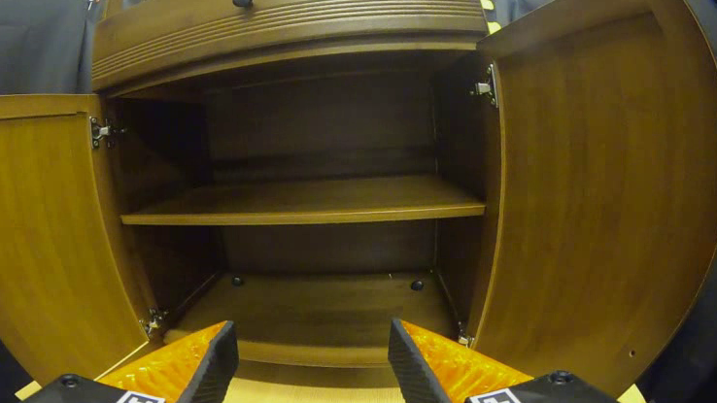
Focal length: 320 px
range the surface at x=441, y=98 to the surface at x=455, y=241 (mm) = 311
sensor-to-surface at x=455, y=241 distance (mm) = 573
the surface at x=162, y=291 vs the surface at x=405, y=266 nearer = surface at x=162, y=291
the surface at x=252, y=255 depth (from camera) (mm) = 796
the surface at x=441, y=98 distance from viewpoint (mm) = 572
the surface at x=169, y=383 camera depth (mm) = 77
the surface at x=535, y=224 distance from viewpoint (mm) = 267
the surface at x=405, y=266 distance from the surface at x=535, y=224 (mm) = 574
